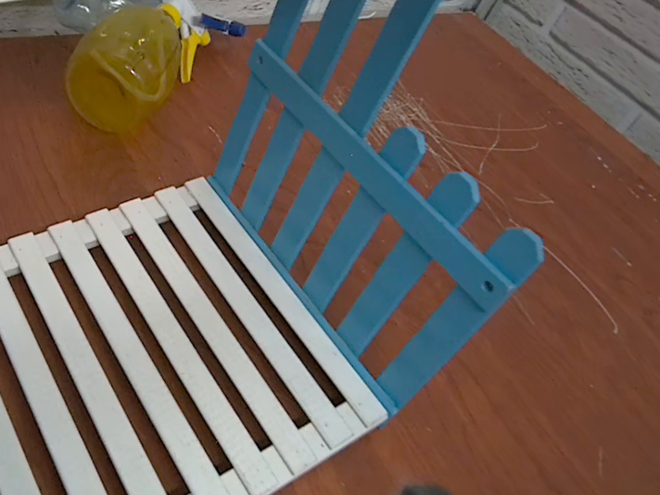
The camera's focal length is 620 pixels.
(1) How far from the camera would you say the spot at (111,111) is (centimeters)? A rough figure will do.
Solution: 52cm
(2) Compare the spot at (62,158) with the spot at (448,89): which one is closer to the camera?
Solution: the spot at (62,158)
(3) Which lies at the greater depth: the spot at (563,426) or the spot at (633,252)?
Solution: the spot at (633,252)
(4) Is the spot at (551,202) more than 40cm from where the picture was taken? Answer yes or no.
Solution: yes
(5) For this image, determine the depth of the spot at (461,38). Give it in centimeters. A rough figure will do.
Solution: 90cm
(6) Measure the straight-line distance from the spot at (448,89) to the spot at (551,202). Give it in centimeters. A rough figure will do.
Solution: 17cm
